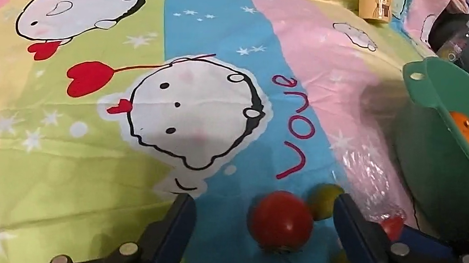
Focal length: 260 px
Prompt: Sweeping your gaze from the left side of the picture, which of the bare red tomato @ x=282, y=222 or the orange @ x=465, y=125 would you notice earlier?
A) the orange
B) the bare red tomato
Response: B

Prompt: Making a two-panel strip of the bare red tomato @ x=282, y=222 and the orange @ x=465, y=125 arranged as they are in the photo, which panel goes on the right, the bare red tomato @ x=282, y=222 or the orange @ x=465, y=125?
A) the bare red tomato
B) the orange
Response: B

